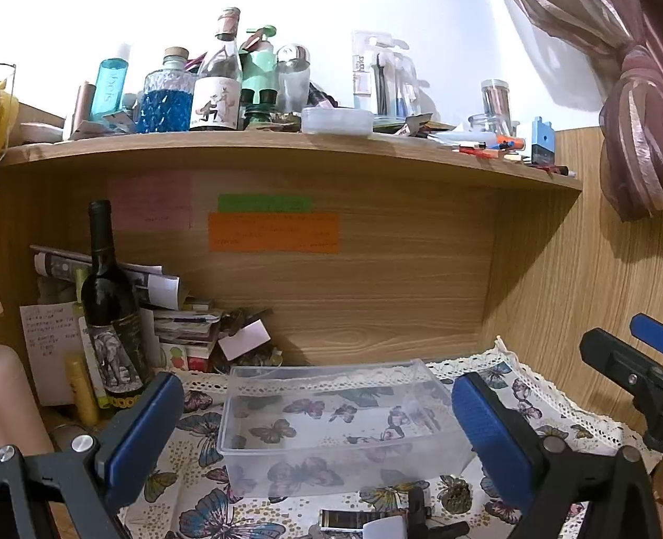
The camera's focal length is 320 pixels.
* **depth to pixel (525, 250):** 49.6 centimeters.
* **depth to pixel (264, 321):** 52.6 centimeters.
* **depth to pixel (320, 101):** 38.8 centimeters.
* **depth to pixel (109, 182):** 42.0 centimeters.
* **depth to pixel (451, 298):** 59.6 centimeters.
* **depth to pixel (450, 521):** 22.8 centimeters.
